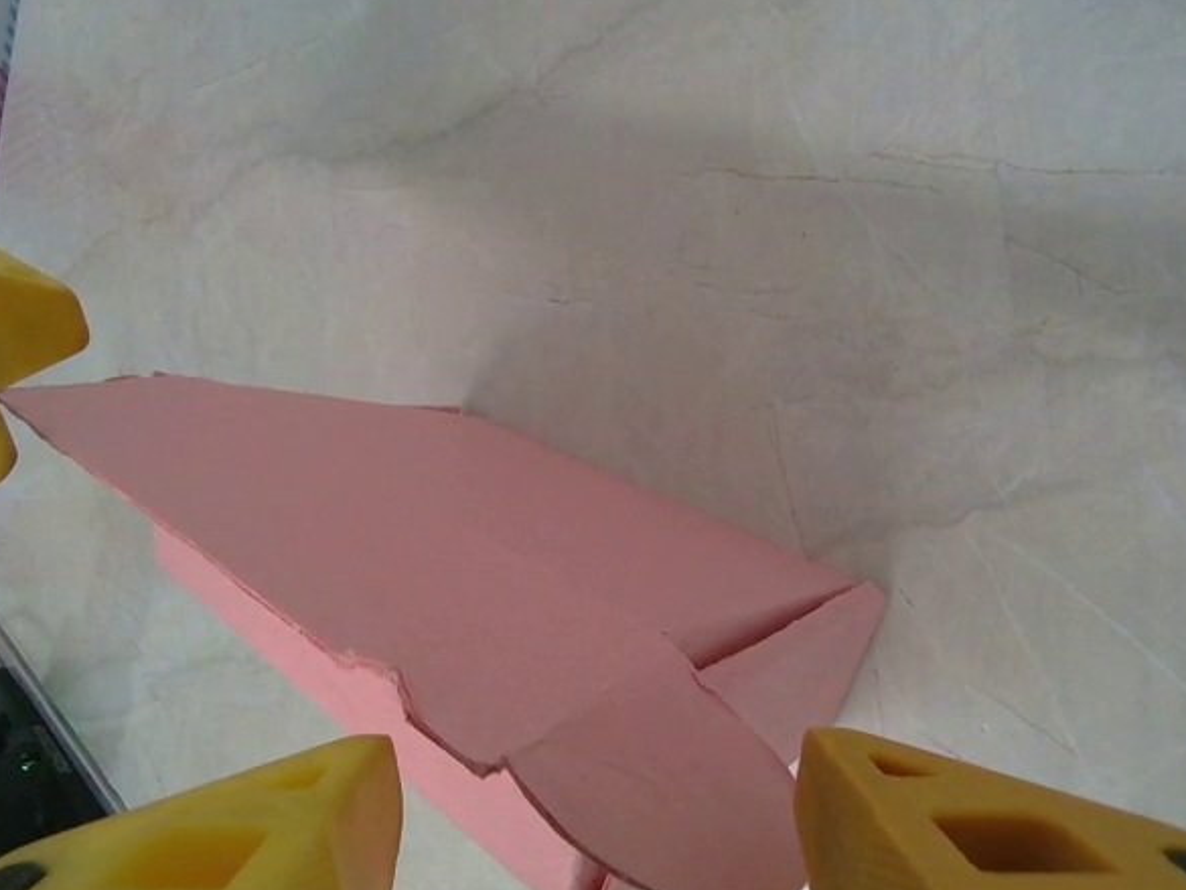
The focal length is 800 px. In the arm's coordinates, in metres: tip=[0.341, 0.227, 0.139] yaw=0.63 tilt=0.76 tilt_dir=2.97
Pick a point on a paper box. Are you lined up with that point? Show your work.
Paper box: at (595, 668)
Where the gripper would land if lowered straight down: (595, 777)
Error right in the picture ≈ -0.009 m
Error up in the picture ≈ 0.009 m
Picture right, in the arm's axes = (cos(yaw), sin(yaw)) = (cos(0.63), sin(0.63)) = (0.808, 0.589)
Picture up, in the arm's axes = (-sin(yaw), cos(yaw)) = (-0.589, 0.808)
Move = error right · picture right + error up · picture up = -0.009 · (0.808, 0.589) + 0.009 · (-0.589, 0.808) = (-0.013, 0.002) m
Goal = tip + move = (0.341, 0.227) + (-0.013, 0.002) = (0.328, 0.229) m
Distance to move = √((-0.013)² + 0.002²) = 0.013 m
Lined up (within 0.02 m)? 0.013 < 0.02, so yes
